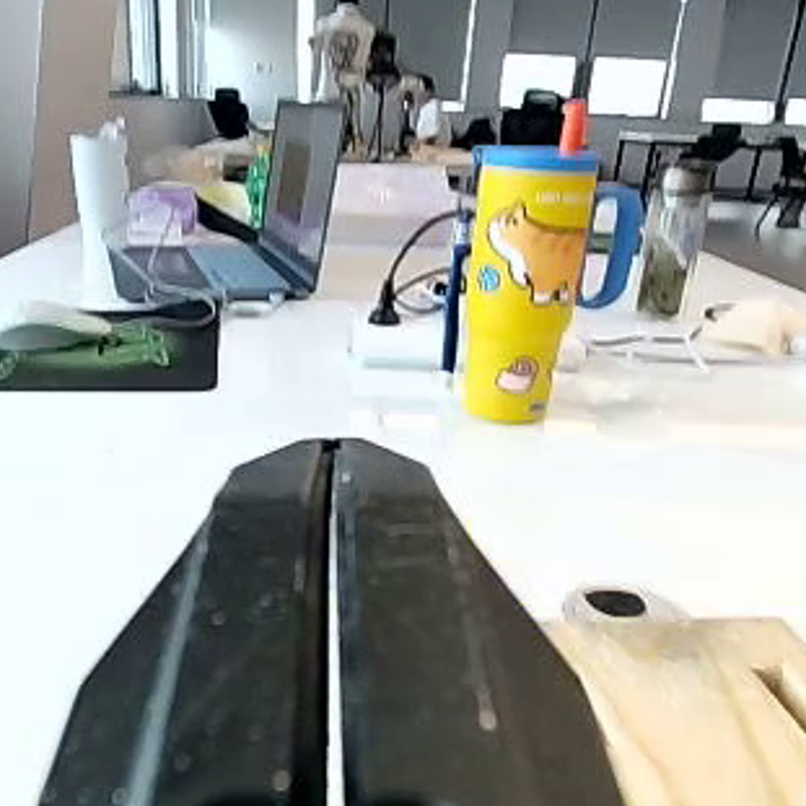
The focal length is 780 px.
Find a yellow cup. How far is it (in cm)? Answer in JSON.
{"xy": [532, 221], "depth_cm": 55.9}
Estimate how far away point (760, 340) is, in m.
0.83
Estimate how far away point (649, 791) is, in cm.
26.2
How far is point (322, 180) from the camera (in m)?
0.98
